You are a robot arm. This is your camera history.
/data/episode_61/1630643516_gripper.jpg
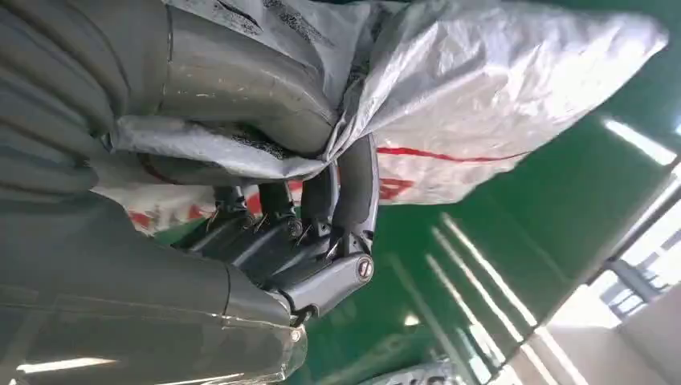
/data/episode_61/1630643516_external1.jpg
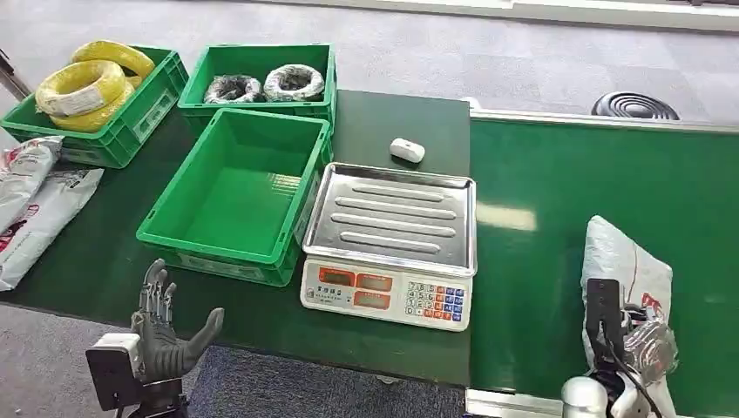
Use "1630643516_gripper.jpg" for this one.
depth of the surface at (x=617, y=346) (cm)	328
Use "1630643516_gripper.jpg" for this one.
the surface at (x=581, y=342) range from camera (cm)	333
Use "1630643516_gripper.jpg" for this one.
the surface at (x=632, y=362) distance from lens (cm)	318
